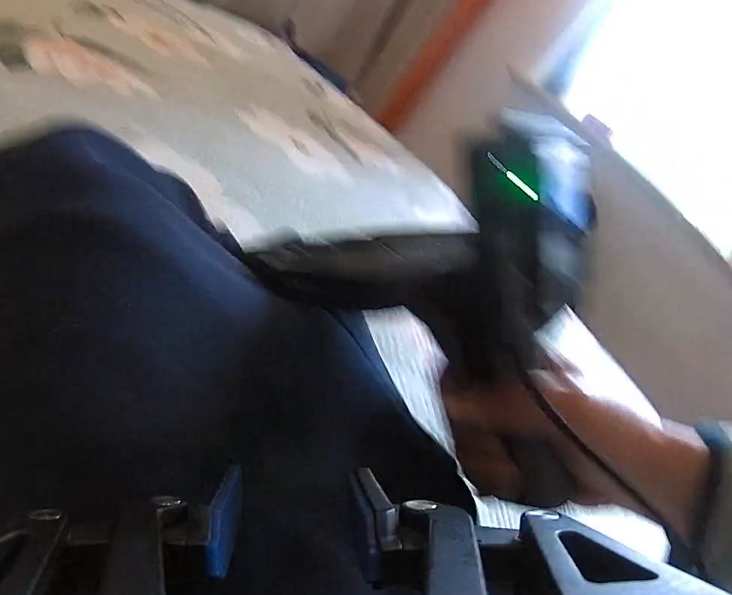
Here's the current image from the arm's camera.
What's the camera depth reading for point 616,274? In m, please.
1.73 meters
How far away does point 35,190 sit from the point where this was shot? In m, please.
0.17 meters
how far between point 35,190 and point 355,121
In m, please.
1.05 meters
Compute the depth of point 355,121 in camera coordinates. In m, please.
1.16 meters
